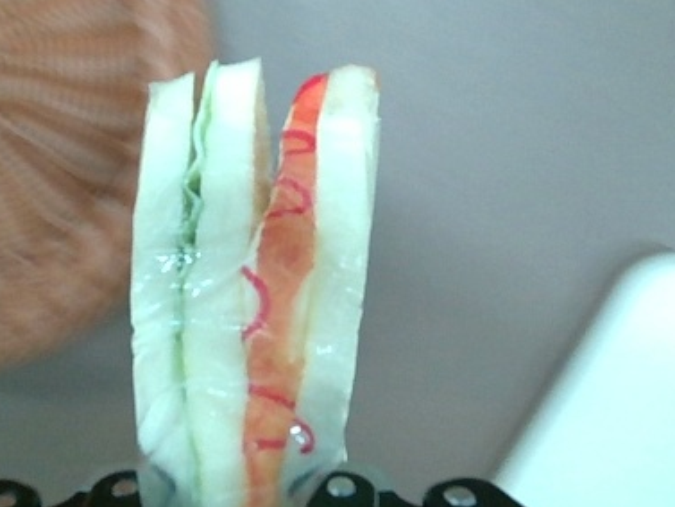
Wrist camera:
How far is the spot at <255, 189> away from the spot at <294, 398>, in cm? Around 4.0 cm.
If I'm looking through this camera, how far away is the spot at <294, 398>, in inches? Around 4.8 in.
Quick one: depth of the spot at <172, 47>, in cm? Around 31.1 cm.
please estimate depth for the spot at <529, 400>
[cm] Around 41.2 cm.
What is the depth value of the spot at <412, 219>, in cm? Around 38.1 cm.
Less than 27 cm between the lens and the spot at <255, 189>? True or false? True.
